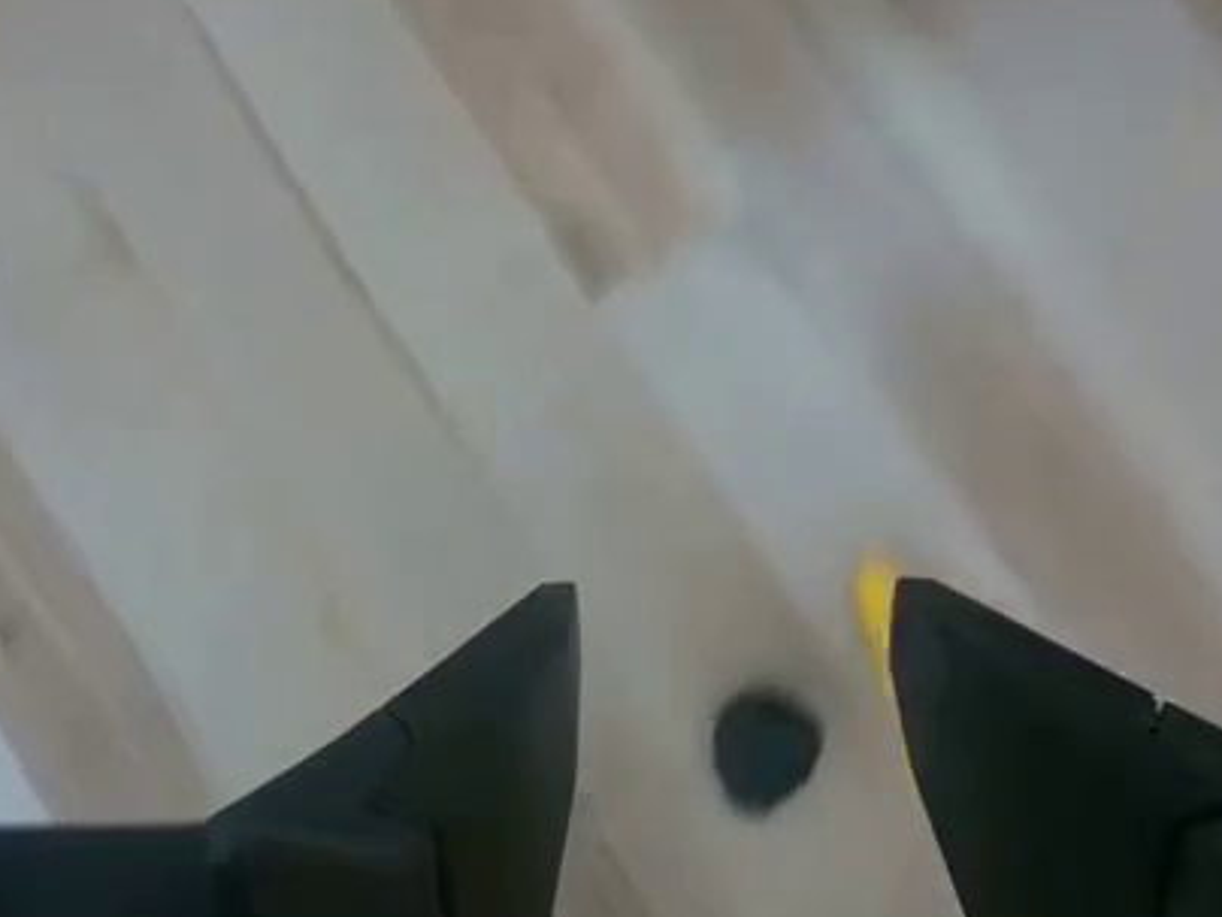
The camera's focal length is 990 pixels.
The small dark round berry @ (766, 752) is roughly 24 millimeters across.
